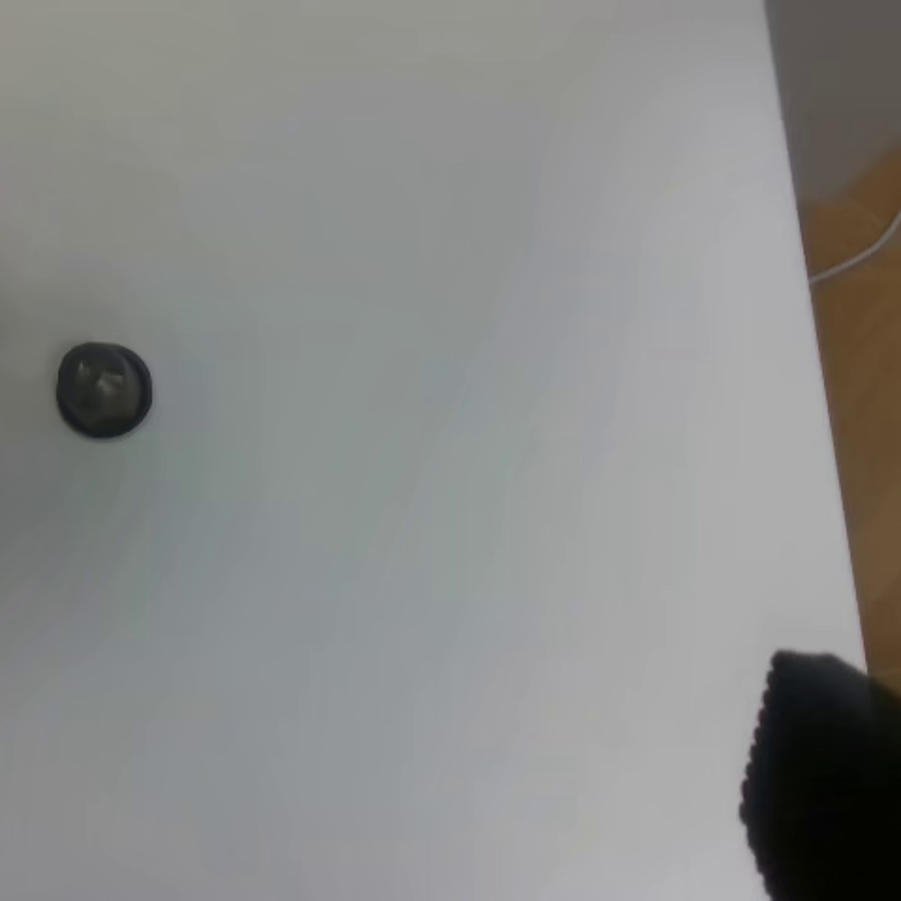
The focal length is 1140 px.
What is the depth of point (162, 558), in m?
0.409
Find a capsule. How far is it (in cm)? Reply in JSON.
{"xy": [100, 389], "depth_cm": 39.5}
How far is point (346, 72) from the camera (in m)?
0.464
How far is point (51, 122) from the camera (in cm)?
45.4
